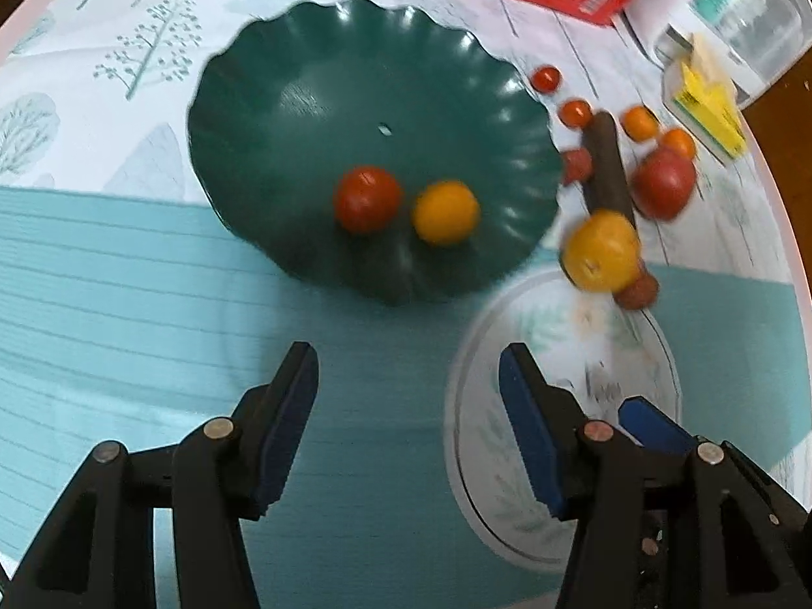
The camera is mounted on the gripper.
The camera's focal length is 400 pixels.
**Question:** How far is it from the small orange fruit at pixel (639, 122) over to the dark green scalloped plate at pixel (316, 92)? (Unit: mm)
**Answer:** Approx. 299 mm.

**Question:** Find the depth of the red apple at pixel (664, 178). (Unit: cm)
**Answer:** Approx. 26.2 cm.

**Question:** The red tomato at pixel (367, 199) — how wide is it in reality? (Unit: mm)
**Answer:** Approx. 33 mm.

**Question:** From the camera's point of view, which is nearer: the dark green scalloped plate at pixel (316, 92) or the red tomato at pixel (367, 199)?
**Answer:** The red tomato.

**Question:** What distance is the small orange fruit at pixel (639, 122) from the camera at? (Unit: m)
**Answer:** Approx. 0.327 m.

